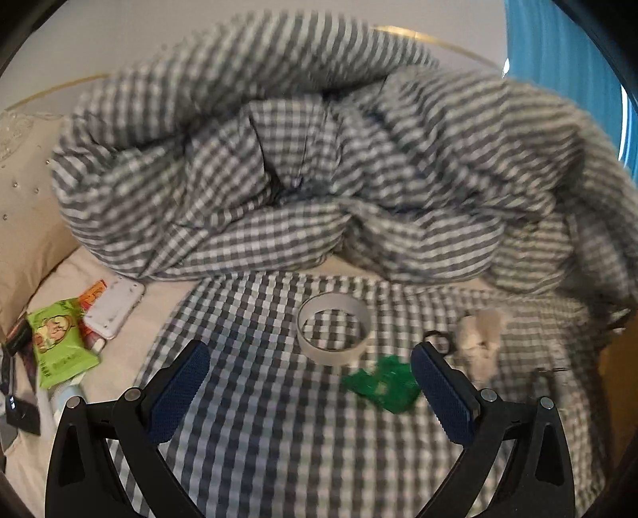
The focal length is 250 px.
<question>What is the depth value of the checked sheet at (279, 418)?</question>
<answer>0.202 m</answer>
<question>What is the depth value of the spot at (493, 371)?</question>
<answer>0.221 m</answer>
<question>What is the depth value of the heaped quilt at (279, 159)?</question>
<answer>0.297 m</answer>
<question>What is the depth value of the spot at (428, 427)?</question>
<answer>0.187 m</answer>
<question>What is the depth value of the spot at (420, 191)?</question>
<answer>0.283 m</answer>
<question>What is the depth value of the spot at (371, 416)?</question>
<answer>0.201 m</answer>
